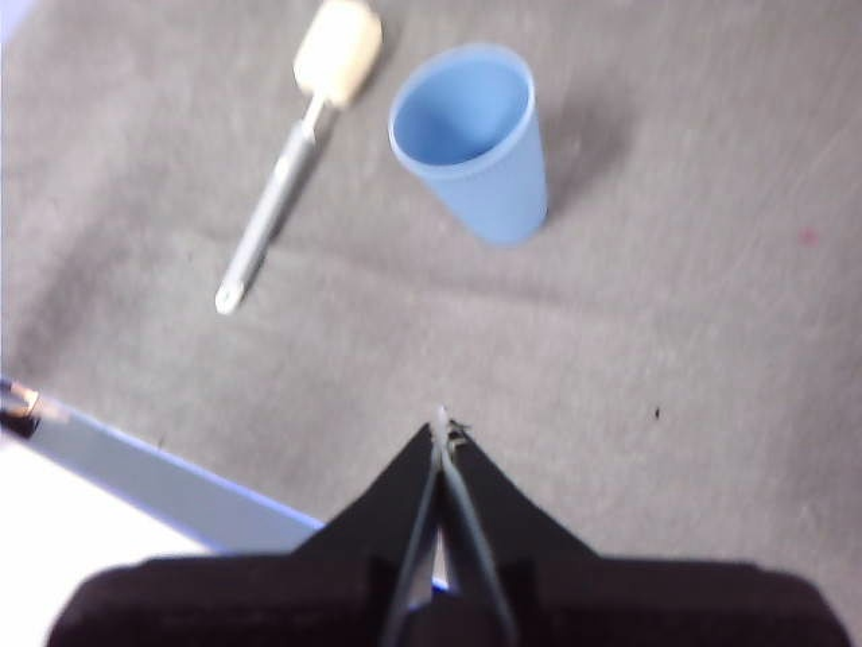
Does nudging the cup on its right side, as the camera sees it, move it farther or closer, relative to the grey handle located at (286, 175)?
closer

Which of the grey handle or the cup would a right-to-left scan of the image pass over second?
the grey handle

